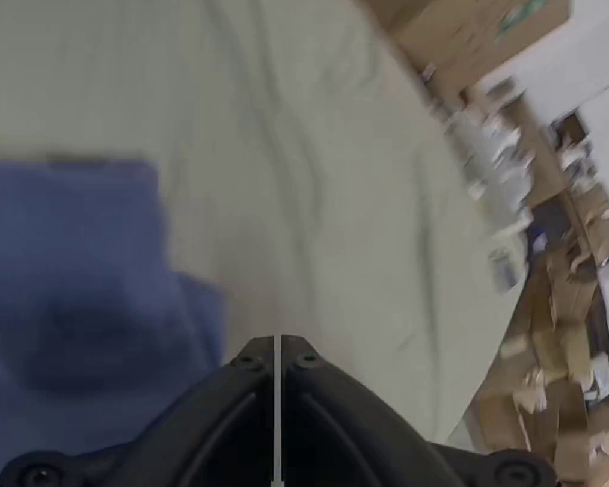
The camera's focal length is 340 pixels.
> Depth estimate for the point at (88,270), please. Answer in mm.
117
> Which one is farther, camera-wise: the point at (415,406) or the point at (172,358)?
point at (415,406)
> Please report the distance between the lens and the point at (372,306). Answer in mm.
255
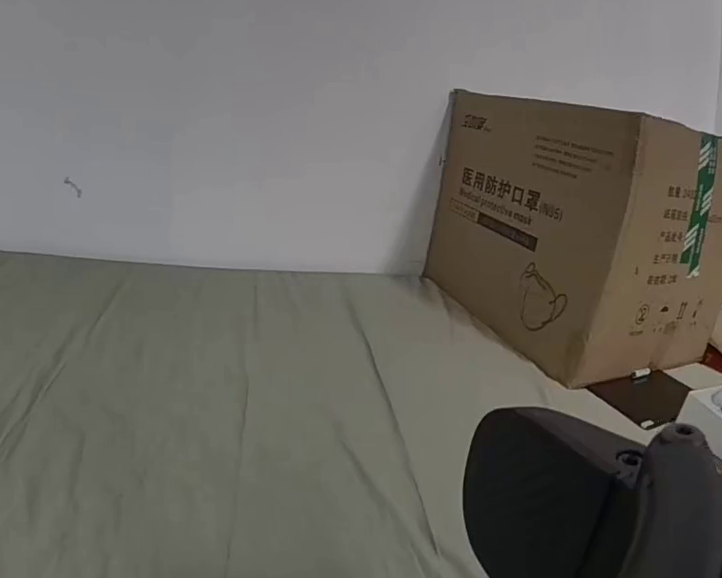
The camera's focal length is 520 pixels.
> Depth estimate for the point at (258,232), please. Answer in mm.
1234
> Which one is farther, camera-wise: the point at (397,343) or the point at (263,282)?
point at (263,282)
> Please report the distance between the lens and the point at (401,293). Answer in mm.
1292
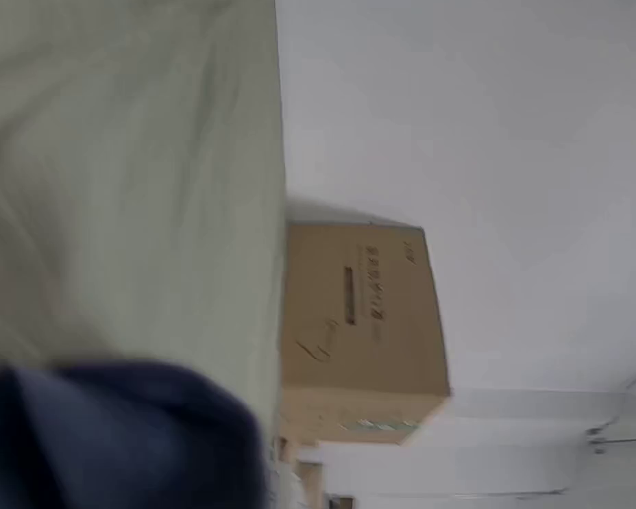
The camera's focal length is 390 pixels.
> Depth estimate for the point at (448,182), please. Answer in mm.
1218
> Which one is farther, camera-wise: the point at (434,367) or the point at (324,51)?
point at (434,367)
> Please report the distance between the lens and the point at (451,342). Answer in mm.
2020
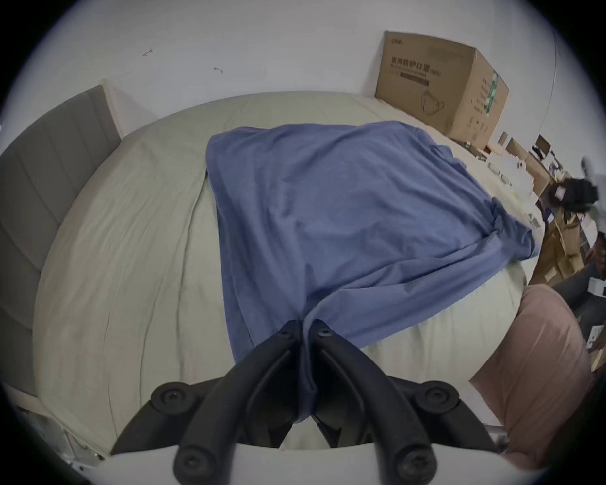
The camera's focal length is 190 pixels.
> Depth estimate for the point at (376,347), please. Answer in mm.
136
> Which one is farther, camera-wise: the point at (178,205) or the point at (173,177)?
point at (173,177)
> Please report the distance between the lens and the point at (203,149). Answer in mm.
328
